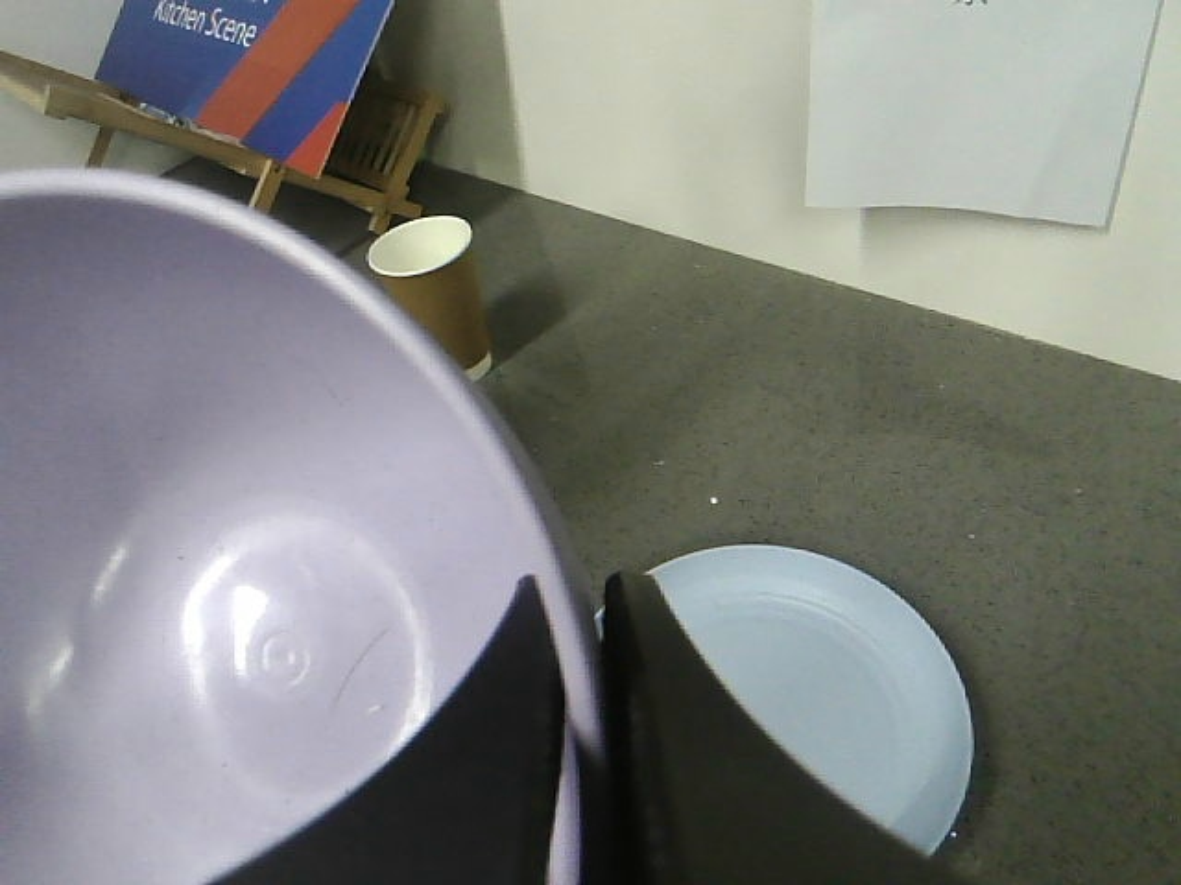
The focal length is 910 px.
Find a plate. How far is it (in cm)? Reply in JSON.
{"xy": [822, 653], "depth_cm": 53.5}
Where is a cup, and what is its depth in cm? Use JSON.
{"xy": [419, 259], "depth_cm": 77.5}
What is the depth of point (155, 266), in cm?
13.4
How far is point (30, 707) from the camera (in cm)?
16.1
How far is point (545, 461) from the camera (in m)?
0.713
